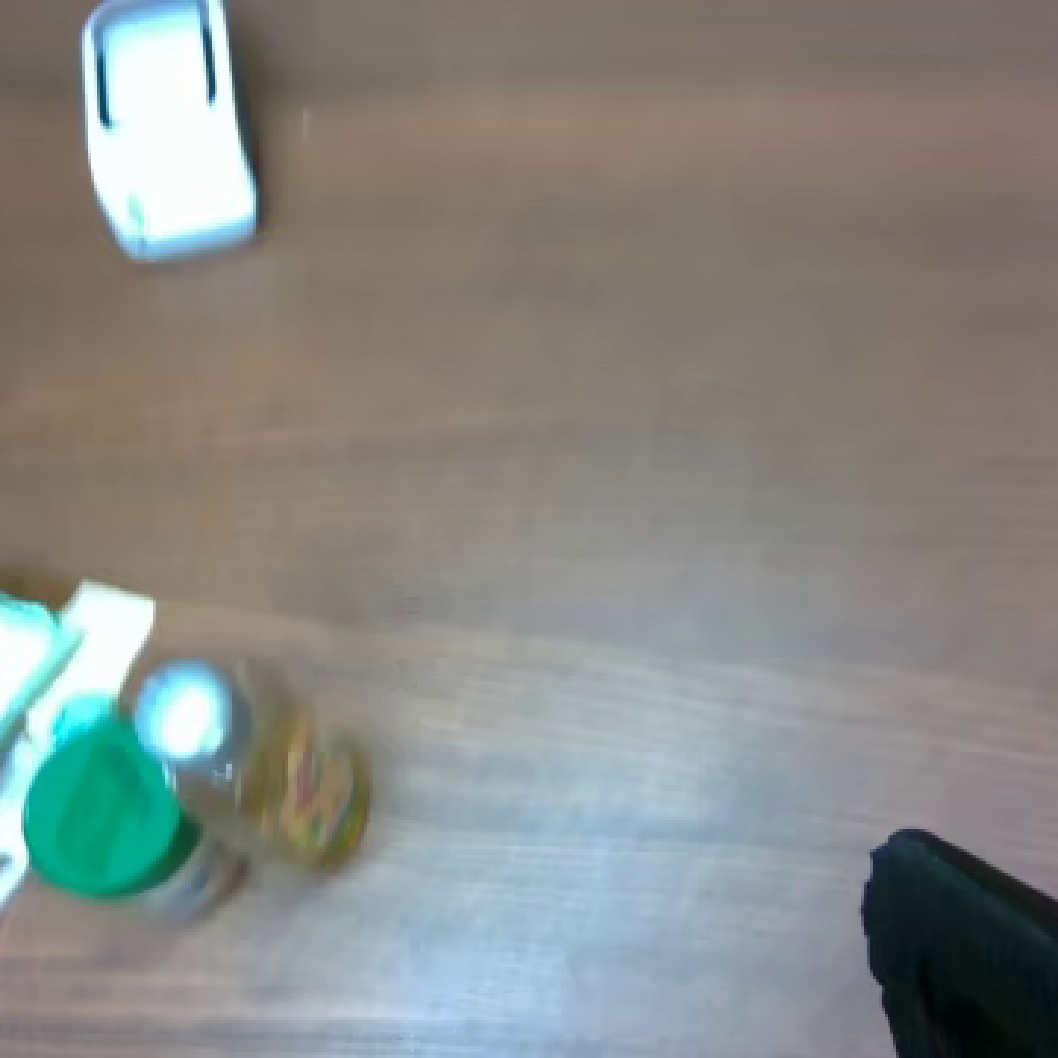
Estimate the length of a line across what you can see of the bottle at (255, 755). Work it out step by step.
True size ~ 5.0 cm
Edge pixels: (205, 819), (295, 706)
Size in the image = sqrt((295 - 205)**2 + (819 - 706)**2) = 144 px
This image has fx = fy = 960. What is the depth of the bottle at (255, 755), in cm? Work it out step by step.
Depth = focal length * true size / size in the image = 960 * 5.0 / 144 = 33.3 cm
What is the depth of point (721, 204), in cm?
53.7
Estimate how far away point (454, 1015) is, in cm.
38.2
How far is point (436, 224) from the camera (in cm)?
56.8
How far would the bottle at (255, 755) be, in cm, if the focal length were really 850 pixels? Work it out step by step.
Depth = focal length * true size / size in the image = 850 * 5.0 / 144 = 29.5 cm
